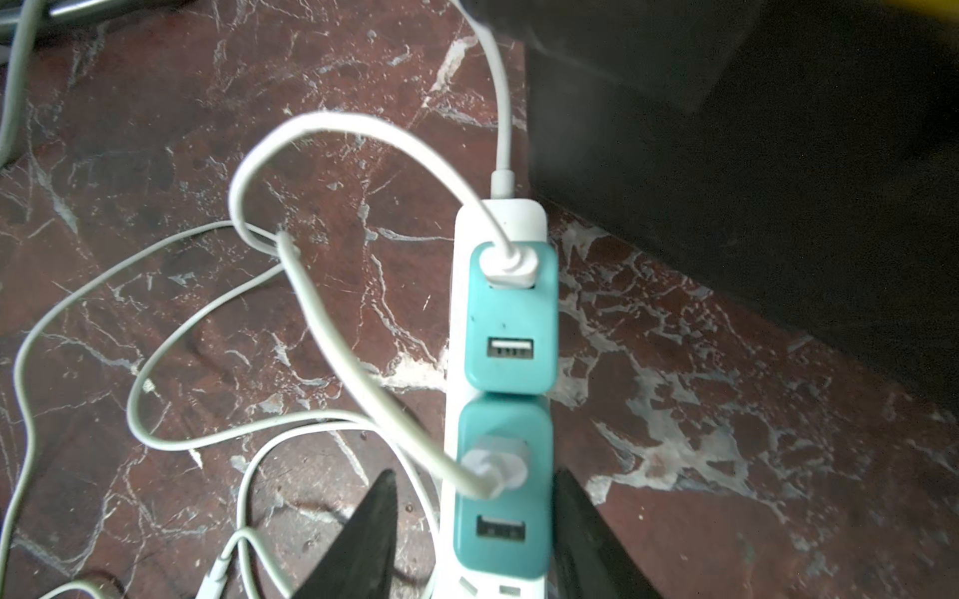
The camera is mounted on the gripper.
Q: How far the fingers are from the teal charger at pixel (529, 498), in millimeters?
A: About 18mm straight-line.
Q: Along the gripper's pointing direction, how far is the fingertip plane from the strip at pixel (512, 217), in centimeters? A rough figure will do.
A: 8cm more.
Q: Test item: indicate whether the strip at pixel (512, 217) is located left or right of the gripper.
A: Hmm, right.
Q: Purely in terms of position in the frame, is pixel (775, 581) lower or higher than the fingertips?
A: In the frame, pixel (775, 581) appears lower than the fingertips.
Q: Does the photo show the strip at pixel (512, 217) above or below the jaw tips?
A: The strip at pixel (512, 217) appears above the jaw tips in the photo.
